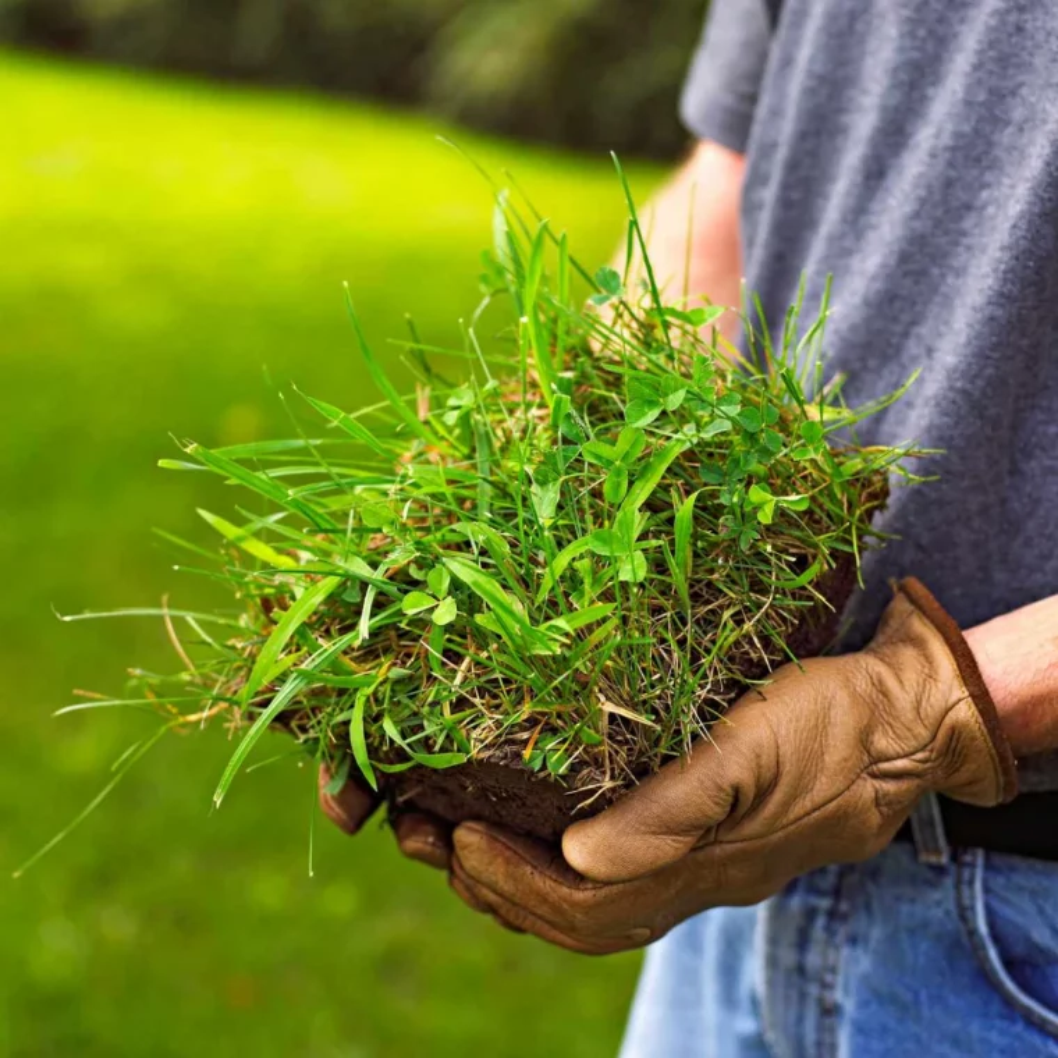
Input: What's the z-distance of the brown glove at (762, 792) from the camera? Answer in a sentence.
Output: It's about 70.9 cm away.
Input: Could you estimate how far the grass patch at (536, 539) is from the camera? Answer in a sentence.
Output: I'd estimate 66.8 cm.
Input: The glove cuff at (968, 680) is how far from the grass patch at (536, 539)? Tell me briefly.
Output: Around 18.9 cm.
